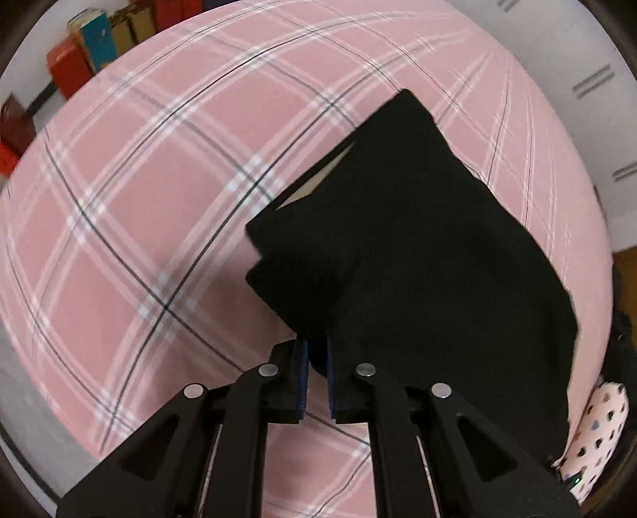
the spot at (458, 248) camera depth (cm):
16.1
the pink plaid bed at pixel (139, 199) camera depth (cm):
12.7
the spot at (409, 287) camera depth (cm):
14.6
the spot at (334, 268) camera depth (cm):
13.5
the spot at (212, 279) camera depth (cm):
13.5
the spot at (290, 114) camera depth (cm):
16.4
